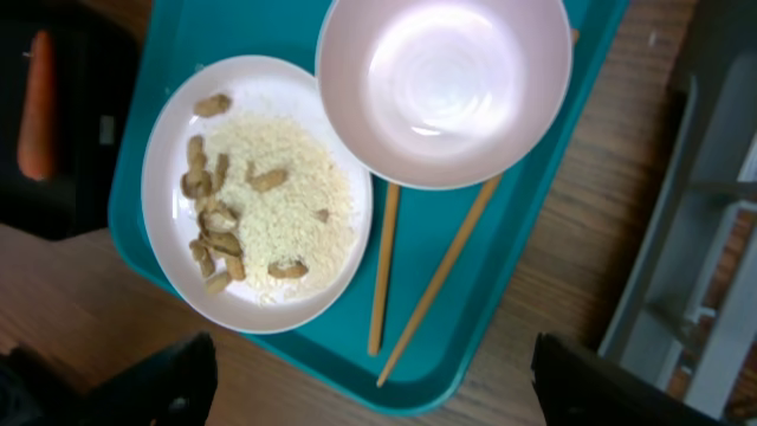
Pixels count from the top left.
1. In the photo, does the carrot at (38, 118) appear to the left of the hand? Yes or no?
yes
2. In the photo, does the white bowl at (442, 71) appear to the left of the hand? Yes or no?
no
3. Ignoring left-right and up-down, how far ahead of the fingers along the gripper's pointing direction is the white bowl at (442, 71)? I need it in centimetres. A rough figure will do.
17 cm
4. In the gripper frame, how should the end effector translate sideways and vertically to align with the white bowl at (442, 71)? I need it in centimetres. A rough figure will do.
4 cm to the right, then 5 cm up
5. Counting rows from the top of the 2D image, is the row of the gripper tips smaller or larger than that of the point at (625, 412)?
smaller
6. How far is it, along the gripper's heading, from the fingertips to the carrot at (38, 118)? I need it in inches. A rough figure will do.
10 in
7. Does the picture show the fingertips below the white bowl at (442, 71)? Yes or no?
yes
